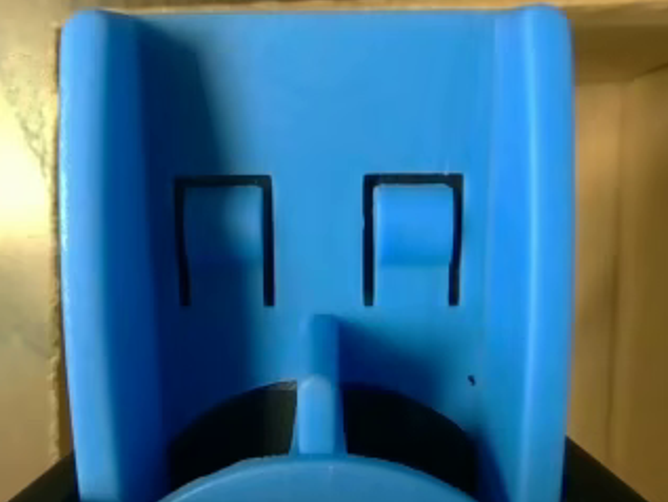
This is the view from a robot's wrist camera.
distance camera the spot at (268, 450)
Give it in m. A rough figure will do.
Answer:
0.08
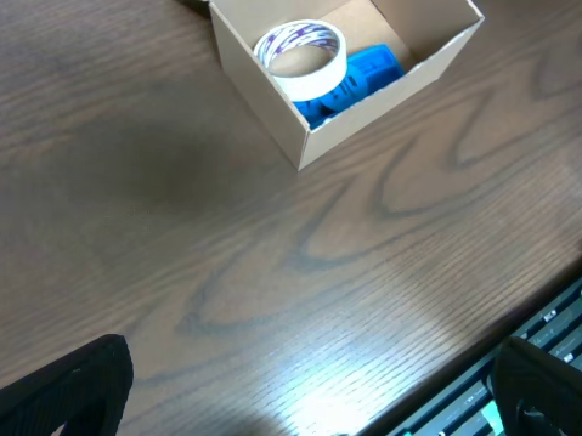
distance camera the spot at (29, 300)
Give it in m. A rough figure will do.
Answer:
0.36
